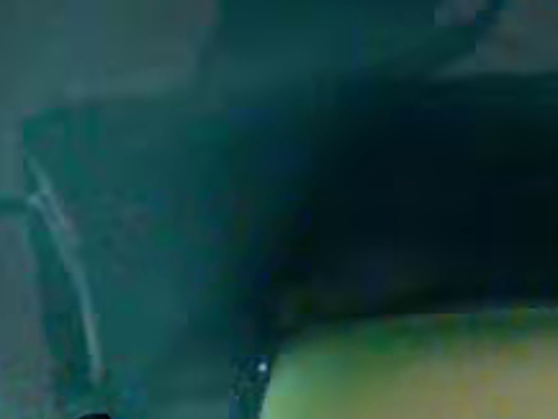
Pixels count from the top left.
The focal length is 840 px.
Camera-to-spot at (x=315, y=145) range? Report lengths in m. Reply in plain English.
It's 0.096 meters away.
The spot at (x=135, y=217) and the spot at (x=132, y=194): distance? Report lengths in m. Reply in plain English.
Roughly 0.003 meters in a straight line.
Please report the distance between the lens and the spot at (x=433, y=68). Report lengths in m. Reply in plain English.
Around 0.092 meters.
